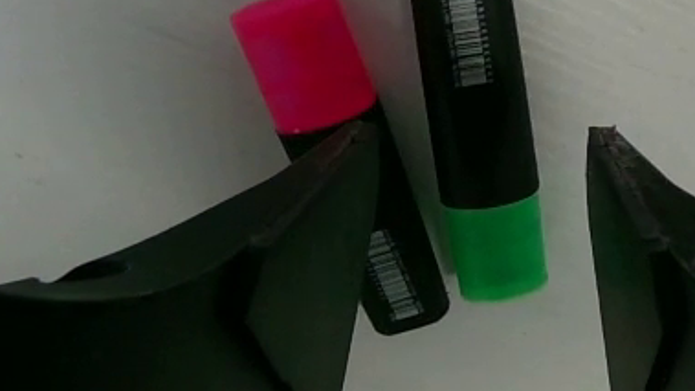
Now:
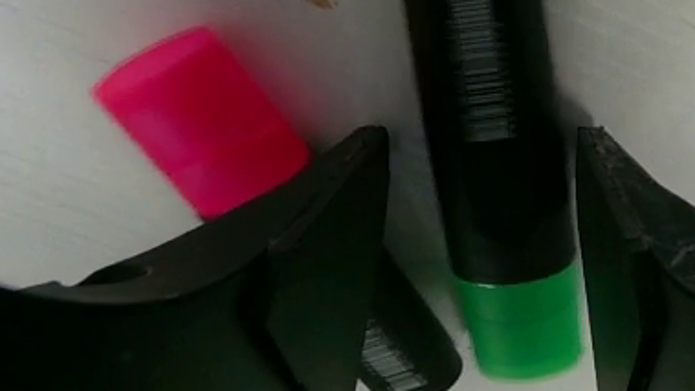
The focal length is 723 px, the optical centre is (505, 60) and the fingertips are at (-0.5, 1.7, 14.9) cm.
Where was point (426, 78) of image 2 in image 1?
[425, 39]
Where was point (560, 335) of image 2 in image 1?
[528, 257]
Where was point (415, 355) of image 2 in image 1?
[415, 283]
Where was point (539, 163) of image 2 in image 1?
[508, 105]
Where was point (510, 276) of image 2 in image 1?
[487, 200]
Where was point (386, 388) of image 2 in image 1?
[388, 315]
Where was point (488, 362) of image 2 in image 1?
[469, 284]
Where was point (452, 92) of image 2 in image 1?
[445, 47]
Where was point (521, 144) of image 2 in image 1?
[495, 88]
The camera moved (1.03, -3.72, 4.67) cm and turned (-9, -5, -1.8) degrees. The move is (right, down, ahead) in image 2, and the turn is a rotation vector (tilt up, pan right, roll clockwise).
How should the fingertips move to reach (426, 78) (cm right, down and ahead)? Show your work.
Same point in image 1: (425, 39)
Lens distortion: small
With the camera's turn undone = (425, 39) rotated by (9, 5, 1.8) degrees = (490, -77)
Parallax in y = -77 - 78 = -155 px
Pixels from centre = -77 - 60 = -137 px
Depth = (focal length · move down - pixels from centre · move ahead) / parallax = (723 · (-3.72) - (-137) · 4.67) / (-155) = (-2689.56 - (-639.79)) / (-155) = -2049.77 / (-155) = 13.2 cm
Right of the camera = (x - centre x) · depth / focal length = (426 - 505) · 13.2 / 723 = -1.4 cm
Down from the camera = (y - centre y) · depth / focal length = (78 - 60) · 13.2 / 723 = 0.3 cm
Offset = (right, down, depth) - fingertips = (-1.4, 0.3, 13.2) - (-0.5, 1.7, 14.9) = (-0.9, -1.4, -1.7) cm
Would the fingertips close on that exact spot? no
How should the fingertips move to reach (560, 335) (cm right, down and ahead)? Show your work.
Same point in image 1: (528, 257)
Lens distortion: small
With the camera's turn undone = (528, 257) rotated by (9, 5, 1.8) degrees = (586, 141)
Parallax in y = 141 - 335 = -194 px
Pixels from centre = 141 - 60 = 81 px
Depth = (focal length · move down - pixels from centre · move ahead) / parallax = (723 · (-3.72) - 81 · 4.67) / (-194) = (-2689.56 - 378.27) / (-194) = -3067.83 / (-194) = 15.8 cm
Right of the camera = (x - centre x) · depth / focal length = (560 - 505) · 15.8 / 723 = 1.2 cm
Down from the camera = (y - centre y) · depth / focal length = (335 - 60) · 15.8 / 723 = 6.0 cm
Offset = (right, down, depth) - fingertips = (1.2, 6.0, 15.8) - (-0.5, 1.7, 14.9) = (1.7, 4.3, 0.9) cm
Would the fingertips close on that exact spot? no
